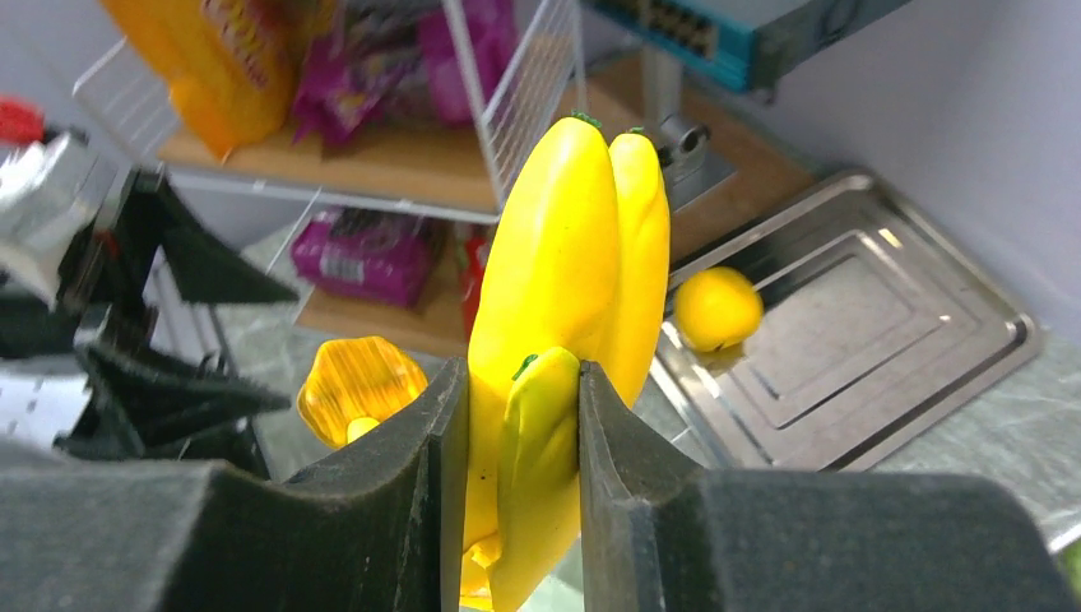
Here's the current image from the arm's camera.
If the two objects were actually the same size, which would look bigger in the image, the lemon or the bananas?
the bananas
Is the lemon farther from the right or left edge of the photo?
left
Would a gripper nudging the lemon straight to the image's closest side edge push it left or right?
right
